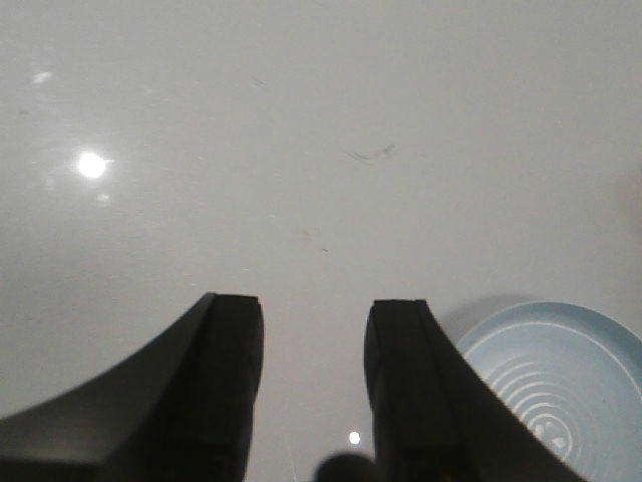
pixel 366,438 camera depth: 32.6 cm.
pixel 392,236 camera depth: 35.9 cm.
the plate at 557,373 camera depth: 34.8 cm.
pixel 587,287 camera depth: 36.5 cm.
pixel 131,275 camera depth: 33.5 cm.
